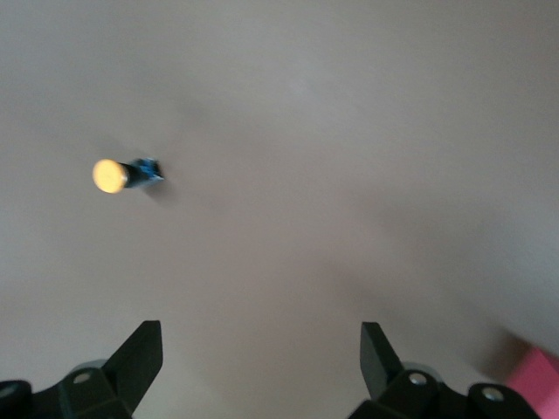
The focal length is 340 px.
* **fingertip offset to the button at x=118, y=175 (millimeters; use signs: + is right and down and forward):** (-176, -86, 226)
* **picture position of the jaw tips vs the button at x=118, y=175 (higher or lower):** lower
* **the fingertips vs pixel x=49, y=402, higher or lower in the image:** higher
